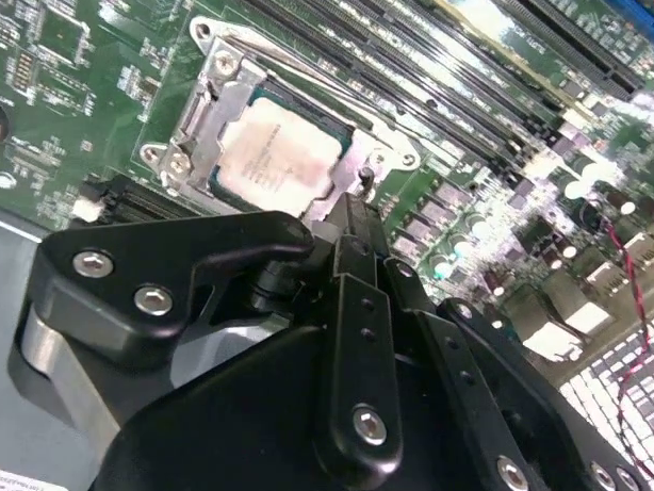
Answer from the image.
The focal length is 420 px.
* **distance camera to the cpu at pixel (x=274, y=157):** 172 mm
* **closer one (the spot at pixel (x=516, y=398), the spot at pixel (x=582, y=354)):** the spot at pixel (x=516, y=398)
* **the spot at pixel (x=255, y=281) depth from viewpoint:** 106 mm
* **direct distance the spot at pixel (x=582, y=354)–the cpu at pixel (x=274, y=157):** 168 mm
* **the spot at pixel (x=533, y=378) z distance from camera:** 101 mm
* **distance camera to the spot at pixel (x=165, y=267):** 78 mm
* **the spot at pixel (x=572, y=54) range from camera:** 151 mm
